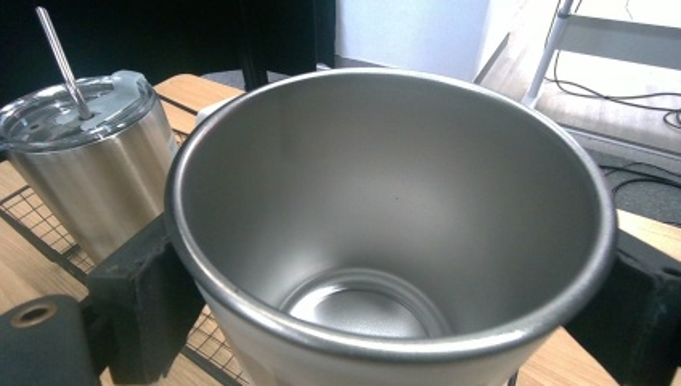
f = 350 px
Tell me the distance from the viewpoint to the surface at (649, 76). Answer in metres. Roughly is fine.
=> About 1.86 metres.
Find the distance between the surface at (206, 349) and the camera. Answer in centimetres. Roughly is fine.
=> I'd say 27 centimetres.
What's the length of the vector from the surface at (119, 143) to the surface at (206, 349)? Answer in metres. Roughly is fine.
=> Close to 0.16 metres.
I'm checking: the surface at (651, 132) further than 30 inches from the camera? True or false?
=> true
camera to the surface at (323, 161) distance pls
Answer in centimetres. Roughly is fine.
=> The depth is 12 centimetres.
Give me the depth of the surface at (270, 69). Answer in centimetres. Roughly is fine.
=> 160 centimetres.
